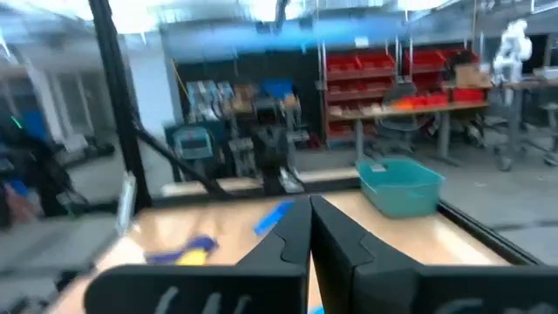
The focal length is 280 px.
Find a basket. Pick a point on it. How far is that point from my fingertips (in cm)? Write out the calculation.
Where the fingertips would meet: at (307, 207), depth ≈ 10.9 cm
Basket: at (411, 178), depth ≈ 70.4 cm
Ahead = object depth − fingertip depth = 70.4 − 10.9 = 59.5 cm
Right of the fingertips ≈ 31.9 cm
Down from the fingertips ≈ 3.0 cm
Straight-line distance = √(ahead² + right² + down²) = √(59.5² + 31.9² + 3.0²) = 67.6 cm
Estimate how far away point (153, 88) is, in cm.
367.8
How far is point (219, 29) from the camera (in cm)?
345.2
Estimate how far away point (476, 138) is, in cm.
362.8
